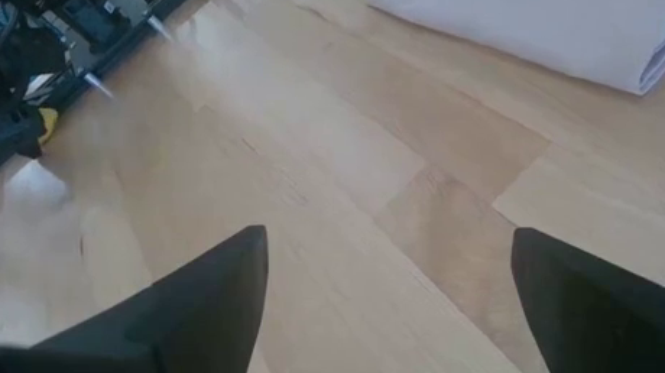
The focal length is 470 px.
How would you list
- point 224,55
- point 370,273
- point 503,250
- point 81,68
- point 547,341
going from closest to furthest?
point 547,341 < point 503,250 < point 370,273 < point 224,55 < point 81,68

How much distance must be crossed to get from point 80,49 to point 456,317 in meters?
0.624

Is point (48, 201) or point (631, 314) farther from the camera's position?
point (48, 201)

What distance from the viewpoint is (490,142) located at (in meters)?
0.257

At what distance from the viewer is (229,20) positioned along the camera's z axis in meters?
0.528

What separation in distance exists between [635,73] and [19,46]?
0.533 meters

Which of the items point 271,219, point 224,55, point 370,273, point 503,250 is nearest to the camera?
point 503,250

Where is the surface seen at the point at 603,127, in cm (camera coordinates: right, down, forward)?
(13.5, -2.9, 22.7)

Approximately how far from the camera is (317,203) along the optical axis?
0.981 feet

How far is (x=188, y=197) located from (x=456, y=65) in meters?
0.224

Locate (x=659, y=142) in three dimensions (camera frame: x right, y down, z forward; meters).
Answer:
(0.151, -0.020, 0.208)

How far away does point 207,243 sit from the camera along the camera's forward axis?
332mm

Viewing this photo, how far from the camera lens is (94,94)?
23.86 inches

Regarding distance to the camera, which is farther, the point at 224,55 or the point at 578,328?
the point at 224,55

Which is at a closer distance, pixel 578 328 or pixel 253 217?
pixel 578 328

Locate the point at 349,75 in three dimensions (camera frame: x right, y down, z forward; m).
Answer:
(0.013, -0.085, 0.357)

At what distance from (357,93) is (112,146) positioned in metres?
0.292

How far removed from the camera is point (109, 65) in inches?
24.21

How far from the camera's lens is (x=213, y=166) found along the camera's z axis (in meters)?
0.381

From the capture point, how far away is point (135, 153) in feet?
1.505

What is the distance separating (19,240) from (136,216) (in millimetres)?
173

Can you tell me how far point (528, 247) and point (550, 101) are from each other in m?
0.181

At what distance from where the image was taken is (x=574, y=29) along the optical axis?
0.256 meters
